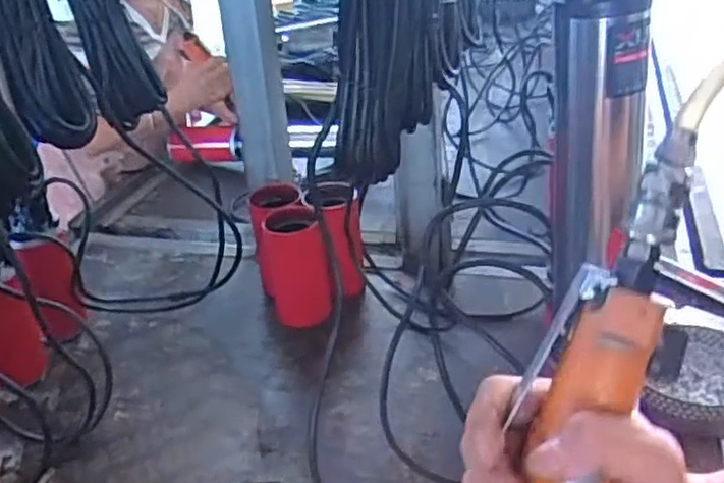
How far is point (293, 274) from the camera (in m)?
0.934
